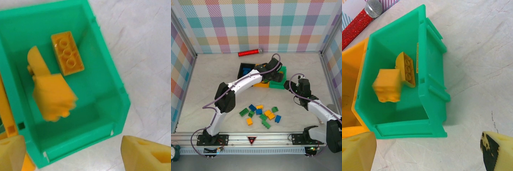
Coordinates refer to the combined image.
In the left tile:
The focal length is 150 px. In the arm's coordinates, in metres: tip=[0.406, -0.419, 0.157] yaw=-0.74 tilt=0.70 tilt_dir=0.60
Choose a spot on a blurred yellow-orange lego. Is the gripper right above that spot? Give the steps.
Blurred yellow-orange lego: at (53, 96)
Where the gripper would land: (57, 131)
Gap right in the image ≈ -0.010 m
Gap up in the image ≈ 0.041 m
Image right, in the arm's axes = (cos(yaw), sin(yaw)) = (cos(-0.74), sin(-0.74)) = (0.738, -0.674)
Image up, in the arm's axes = (-sin(yaw), cos(yaw)) = (0.674, 0.738)
Move = gap right × image right + gap up × image up = -0.010 × (0.738, -0.674) + 0.041 × (0.674, 0.738) = (0.020, 0.037) m
Goal = tip + move = (0.406, -0.419) + (0.020, 0.037) = (0.426, -0.382) m
Distance to move = √(0.020² + 0.037²) = 0.042 m
Lined up (within 0.02 m)? 0.042 ≥ 0.02, so no
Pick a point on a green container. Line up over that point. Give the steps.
Green container: at (113, 70)
Where the gripper would land: (57, 131)
Gap right in the image ≈ 0.056 m
Gap up in the image ≈ 0.070 m
Image right, in the arm's axes = (cos(yaw), sin(yaw)) = (cos(-0.74), sin(-0.74)) = (0.738, -0.674)
Image up, in the arm's axes = (-sin(yaw), cos(yaw)) = (0.674, 0.738)
Move = gap right × image right + gap up × image up = 0.056 × (0.738, -0.674) + 0.070 × (0.674, 0.738) = (0.089, 0.014) m
Goal = tip + move = (0.406, -0.419) + (0.089, 0.014) = (0.495, -0.405) m
Distance to move = √(0.089² + 0.014²) = 0.090 m
Already lined up (within 0.02 m)? 0.090 ≥ 0.02, so no
